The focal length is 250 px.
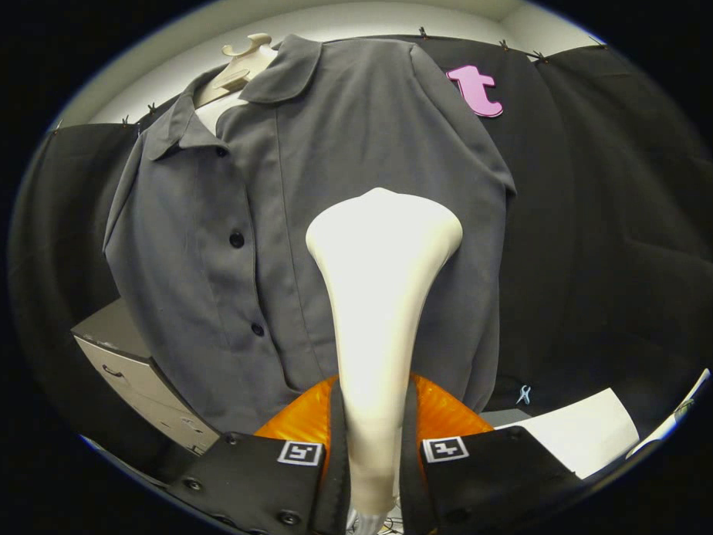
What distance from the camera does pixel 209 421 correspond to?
10.46 inches

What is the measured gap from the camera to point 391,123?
0.568ft

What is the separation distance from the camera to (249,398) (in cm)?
25.6

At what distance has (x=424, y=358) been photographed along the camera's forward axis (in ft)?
0.686

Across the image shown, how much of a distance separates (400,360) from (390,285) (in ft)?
0.144

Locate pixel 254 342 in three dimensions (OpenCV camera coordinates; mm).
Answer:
(-105, 86, 232)

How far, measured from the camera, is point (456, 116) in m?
0.155

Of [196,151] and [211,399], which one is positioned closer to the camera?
[196,151]

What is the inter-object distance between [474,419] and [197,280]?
0.267 meters

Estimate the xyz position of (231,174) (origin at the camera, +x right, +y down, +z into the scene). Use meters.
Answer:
(-0.111, -0.094, 0.191)

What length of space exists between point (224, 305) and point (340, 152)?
0.194 metres

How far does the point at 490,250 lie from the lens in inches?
7.14

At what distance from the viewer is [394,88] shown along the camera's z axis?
0.164m

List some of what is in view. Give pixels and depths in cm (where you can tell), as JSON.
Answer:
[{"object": "cream garment steamer", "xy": [378, 295], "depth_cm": 12.3}, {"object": "pale hanger", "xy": [243, 63]}, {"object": "grey button-front shirt", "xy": [269, 228], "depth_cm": 20.2}, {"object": "grey drawer cabinet", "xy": [139, 372]}]

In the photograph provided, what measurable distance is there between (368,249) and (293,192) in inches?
4.04

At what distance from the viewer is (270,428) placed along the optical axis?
3.07 inches

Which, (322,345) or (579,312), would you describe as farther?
(579,312)

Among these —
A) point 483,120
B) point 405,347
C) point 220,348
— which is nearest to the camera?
point 405,347
